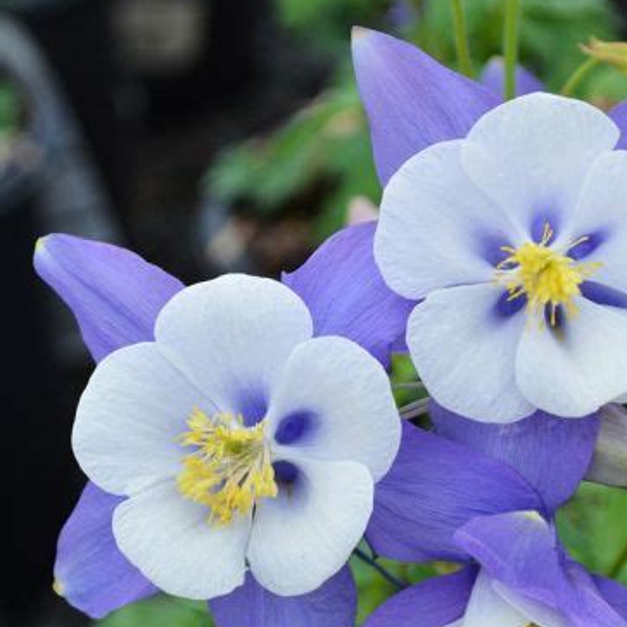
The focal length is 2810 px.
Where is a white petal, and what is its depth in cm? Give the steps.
Position in the image: (234, 337)
Endpoints: (154, 334), (308, 337)
Size in pixels = √((308 - 154)² + (337 - 334)²) = 154 px
Physical size ≈ 2.0 cm
Depth = focal length · physical size / size in pixels = 2810 · 2.0 / 154 = 36.5 cm
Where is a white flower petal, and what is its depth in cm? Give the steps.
Position in the image: (437, 225)
Endpoints: (432, 291), (441, 144)
Size in pixels = √((441 - 432)² + (291 - 144)²) = 147 px
Physical size ≈ 1.9 cm
Depth = focal length · physical size / size in pixels = 2810 · 1.9 / 147 = 36.3 cm
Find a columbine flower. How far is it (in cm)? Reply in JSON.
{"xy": [232, 448], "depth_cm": 36.2}
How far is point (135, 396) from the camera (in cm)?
35.9
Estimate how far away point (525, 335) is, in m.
0.359
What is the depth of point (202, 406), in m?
0.365
